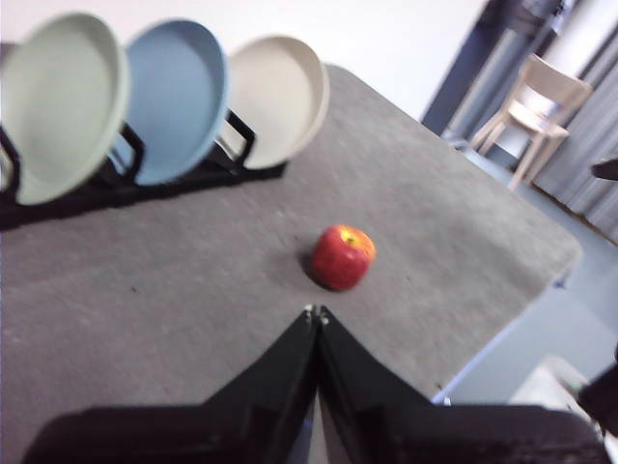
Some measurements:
The camera is separated from point (339, 253) by 49 centimetres.
The picture puts point (483, 292) at a depth of 64 centimetres.
The distance between the lens and point (306, 338) is 11 centimetres.
The z-distance from the camera to point (97, 220) is 47 centimetres.
Of point (382, 302) and point (27, 140), the one in front from the camera's view is point (27, 140).
The real-world distance between point (97, 220) and point (339, 253) is approximately 26 centimetres.
The depth of point (202, 378) is 38 centimetres.
